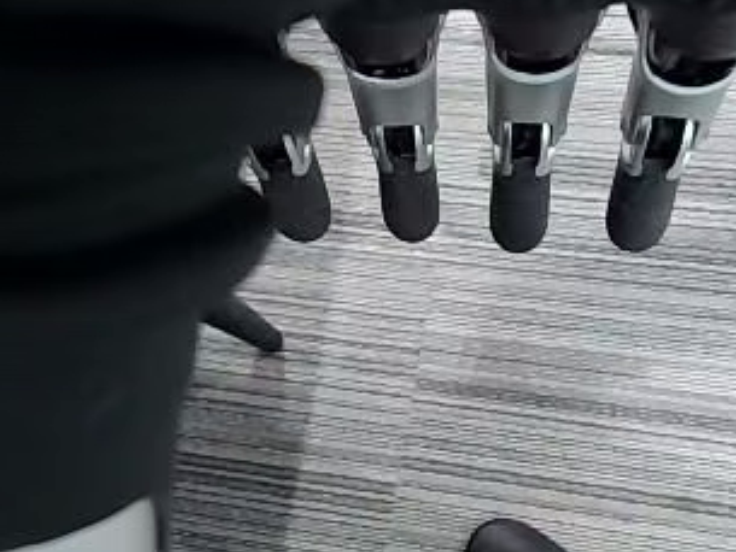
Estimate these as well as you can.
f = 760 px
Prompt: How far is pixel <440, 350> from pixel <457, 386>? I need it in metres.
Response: 0.033

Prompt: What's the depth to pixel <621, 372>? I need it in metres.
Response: 0.573

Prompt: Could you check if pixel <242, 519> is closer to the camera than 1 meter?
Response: yes

